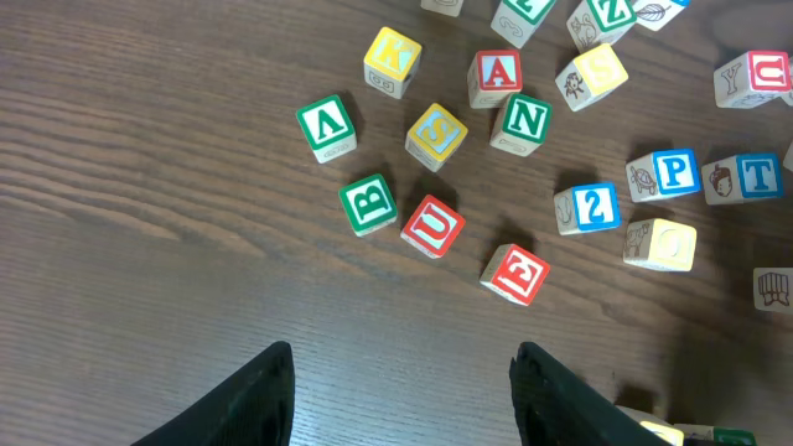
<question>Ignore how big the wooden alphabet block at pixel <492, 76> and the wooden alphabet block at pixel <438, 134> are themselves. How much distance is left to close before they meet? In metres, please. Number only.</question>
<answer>0.025</answer>
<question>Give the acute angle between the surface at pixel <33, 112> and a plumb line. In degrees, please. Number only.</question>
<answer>90</answer>
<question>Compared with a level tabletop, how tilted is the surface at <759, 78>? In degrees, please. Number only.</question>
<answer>3</answer>
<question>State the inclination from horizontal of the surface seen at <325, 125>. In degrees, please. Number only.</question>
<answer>1</answer>
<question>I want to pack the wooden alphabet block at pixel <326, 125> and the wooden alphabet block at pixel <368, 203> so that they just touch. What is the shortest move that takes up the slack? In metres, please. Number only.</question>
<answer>0.026</answer>
